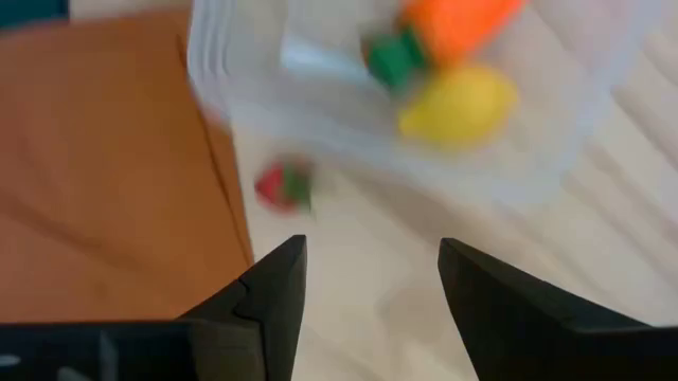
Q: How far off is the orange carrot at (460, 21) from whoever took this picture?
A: 0.156 metres
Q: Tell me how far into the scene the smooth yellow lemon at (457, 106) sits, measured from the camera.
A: 0.168 metres
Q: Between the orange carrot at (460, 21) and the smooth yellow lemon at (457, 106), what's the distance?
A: 0.038 metres
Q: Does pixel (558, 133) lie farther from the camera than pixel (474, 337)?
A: yes
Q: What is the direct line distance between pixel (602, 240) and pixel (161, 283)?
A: 0.310 metres
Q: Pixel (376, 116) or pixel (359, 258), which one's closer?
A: pixel (376, 116)
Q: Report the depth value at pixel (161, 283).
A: 0.243 metres
